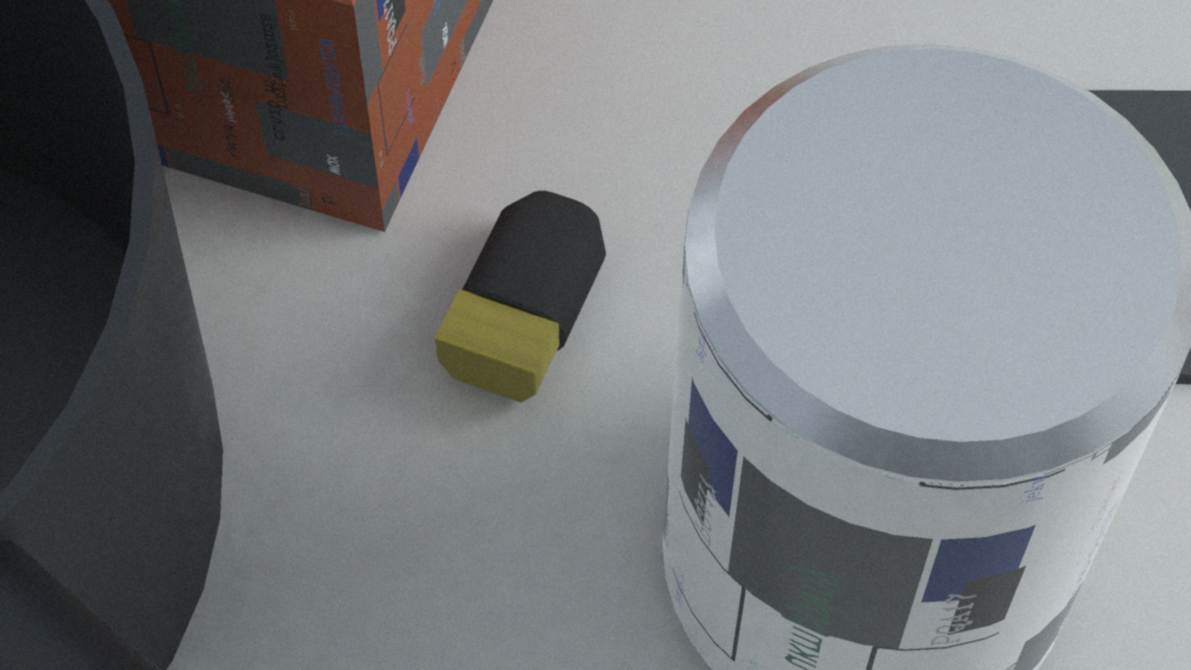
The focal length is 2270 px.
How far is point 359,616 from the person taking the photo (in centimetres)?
41.0

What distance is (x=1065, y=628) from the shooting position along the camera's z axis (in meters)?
0.41

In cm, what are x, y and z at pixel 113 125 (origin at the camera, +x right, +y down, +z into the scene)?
(-8.3, -3.6, 39.2)

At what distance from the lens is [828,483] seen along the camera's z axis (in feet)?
1.03

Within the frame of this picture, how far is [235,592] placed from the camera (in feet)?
1.35

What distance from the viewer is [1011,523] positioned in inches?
12.57

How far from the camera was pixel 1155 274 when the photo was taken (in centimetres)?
31.8

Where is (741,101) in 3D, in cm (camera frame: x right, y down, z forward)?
(3.0, -4.8, 46.8)

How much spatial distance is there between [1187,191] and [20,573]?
25.0 centimetres

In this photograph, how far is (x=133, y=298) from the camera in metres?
0.33

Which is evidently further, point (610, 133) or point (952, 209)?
point (610, 133)

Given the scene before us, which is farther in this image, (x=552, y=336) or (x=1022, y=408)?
(x=552, y=336)

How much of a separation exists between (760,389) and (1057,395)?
0.04 metres

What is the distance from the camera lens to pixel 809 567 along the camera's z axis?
340 mm

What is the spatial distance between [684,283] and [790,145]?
0.03m

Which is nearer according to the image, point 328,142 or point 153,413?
point 153,413

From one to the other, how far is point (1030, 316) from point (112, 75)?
15.5 centimetres
